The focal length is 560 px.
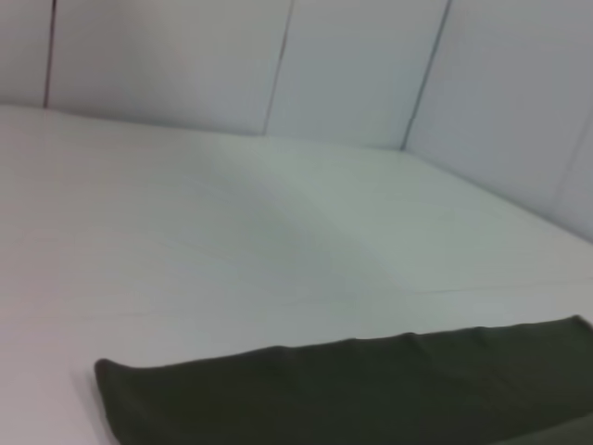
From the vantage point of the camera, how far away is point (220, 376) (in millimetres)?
389

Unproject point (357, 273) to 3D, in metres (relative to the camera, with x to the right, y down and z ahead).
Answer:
(0.072, 0.052, 0.611)

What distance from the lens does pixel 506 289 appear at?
68.0 cm

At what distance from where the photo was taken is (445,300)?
603mm

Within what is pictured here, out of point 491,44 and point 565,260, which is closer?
point 565,260

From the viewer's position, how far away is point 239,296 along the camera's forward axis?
1.646 feet

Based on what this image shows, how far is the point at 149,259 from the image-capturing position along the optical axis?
52.7 centimetres

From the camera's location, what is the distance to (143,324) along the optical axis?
0.426 m

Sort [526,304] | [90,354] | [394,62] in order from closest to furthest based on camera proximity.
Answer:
[90,354] → [526,304] → [394,62]

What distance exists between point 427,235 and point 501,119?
1.533 feet

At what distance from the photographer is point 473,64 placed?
1183 mm

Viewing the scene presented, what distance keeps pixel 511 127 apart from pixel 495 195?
136 millimetres

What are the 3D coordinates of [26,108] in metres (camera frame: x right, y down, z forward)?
(-0.408, -0.182, 0.882)

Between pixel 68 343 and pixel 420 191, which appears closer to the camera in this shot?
pixel 68 343

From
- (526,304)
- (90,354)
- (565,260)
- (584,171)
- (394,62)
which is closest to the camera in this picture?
(90,354)

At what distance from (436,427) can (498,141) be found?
870 mm

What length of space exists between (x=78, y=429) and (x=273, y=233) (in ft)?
1.230

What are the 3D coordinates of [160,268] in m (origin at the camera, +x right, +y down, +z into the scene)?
(-0.118, 0.038, 0.514)

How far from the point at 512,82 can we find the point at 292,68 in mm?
431

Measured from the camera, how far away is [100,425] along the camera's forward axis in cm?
32.3

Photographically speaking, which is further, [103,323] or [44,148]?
[44,148]

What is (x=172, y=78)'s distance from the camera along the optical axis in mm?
982

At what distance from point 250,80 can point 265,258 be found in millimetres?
557
